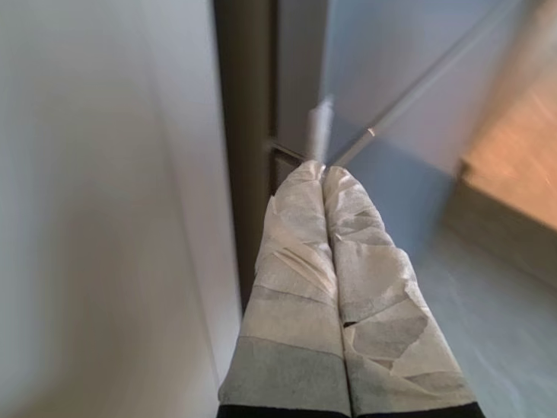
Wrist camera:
Comparing pixel [354, 39] with pixel [141, 281], the object at greater depth is pixel [141, 281].
The range from the camera to pixel [17, 59] is 27.4cm.
Pixel [549, 105] sits 176.8cm from the camera.
Ranking pixel [158, 100] and pixel [447, 301] by depth, the farther comes out as pixel [447, 301].
Along the camera's viewing axis, pixel [326, 78] is 40.2cm out.
The Euclidean distance from pixel [447, 301] to pixel [549, 105] measures 93.1cm.
